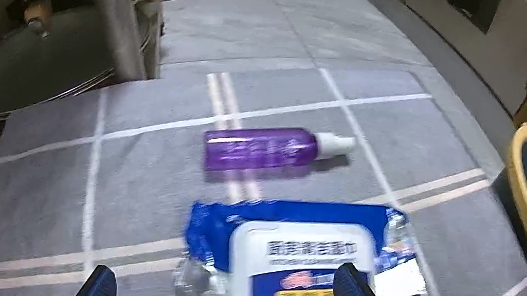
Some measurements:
[INFO] true width of the purple bottle near column 230, row 148 (mm): 31
